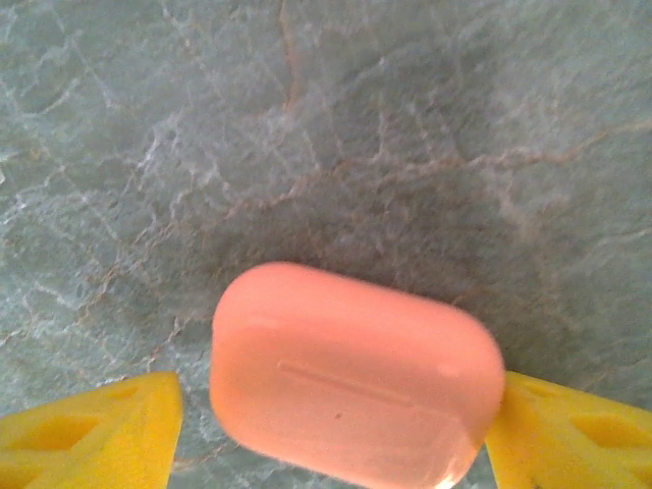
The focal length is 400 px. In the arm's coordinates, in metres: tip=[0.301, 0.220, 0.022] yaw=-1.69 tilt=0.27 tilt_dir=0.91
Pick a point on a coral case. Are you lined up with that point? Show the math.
Coral case: pixel (351, 377)
Spot straight below the gripper: (331, 390)
Error right in the picture ≈ 0.007 m
Error up in the picture ≈ 0.015 m
Picture right, in the arm's axes = (cos(yaw), sin(yaw)) = (cos(-1.69), sin(-1.69)) = (-0.119, -0.993)
Picture up, in the arm's axes = (-sin(yaw), cos(yaw)) = (0.993, -0.119)
Move = error right × picture right + error up × picture up = 0.007 × (-0.119, -0.993) + 0.015 × (0.993, -0.119) = (0.014, -0.009) m
Goal = tip + move = (0.301, 0.220) + (0.014, -0.009) = (0.315, 0.211) m
Distance to move = √(0.014² + (-0.009)²) = 0.017 m
Lined up (within 0.02 m)? 0.017 < 0.02, so yes
